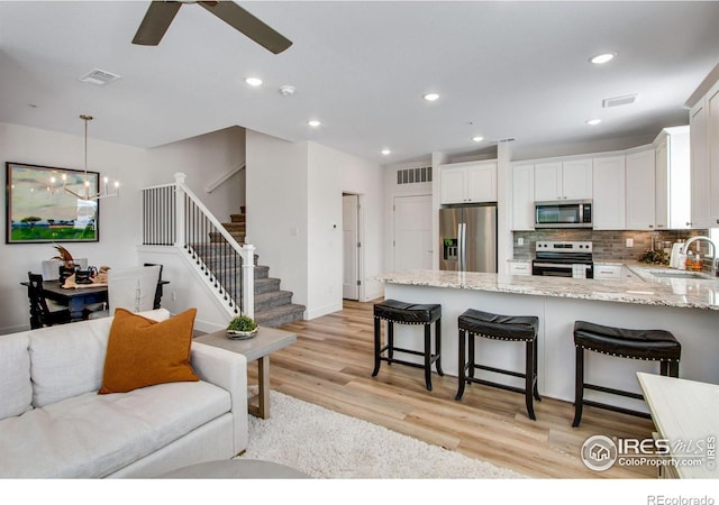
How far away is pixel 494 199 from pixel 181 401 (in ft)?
16.9

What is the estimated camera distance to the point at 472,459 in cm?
206

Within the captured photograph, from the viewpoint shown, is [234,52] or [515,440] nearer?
[515,440]

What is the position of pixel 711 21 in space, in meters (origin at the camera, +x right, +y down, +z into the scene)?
(2.28, -1.49, 2.34)

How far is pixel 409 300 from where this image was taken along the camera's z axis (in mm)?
3500

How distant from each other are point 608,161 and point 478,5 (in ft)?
12.8

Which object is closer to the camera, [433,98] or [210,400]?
[210,400]

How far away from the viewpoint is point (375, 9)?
2207 mm

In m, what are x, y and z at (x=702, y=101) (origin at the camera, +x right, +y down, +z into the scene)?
(2.56, -1.13, 2.70)

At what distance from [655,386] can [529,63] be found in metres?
2.62

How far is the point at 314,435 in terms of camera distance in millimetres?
2305

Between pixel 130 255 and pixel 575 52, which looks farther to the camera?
pixel 130 255

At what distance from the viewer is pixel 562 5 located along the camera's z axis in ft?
7.12

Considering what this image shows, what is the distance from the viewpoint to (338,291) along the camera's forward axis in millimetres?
6074

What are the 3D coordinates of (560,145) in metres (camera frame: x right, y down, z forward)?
(3.10, -1.66, 5.59)

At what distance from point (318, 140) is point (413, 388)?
3766mm

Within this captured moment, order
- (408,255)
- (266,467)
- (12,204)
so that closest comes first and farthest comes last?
1. (266,467)
2. (12,204)
3. (408,255)

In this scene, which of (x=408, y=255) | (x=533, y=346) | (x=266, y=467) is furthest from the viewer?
(x=408, y=255)

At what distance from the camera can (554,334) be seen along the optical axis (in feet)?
9.21

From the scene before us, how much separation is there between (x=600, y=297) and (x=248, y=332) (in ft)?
7.81

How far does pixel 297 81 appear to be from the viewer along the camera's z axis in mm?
3234

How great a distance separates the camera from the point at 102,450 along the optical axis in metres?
1.49

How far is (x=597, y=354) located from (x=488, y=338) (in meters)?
0.76
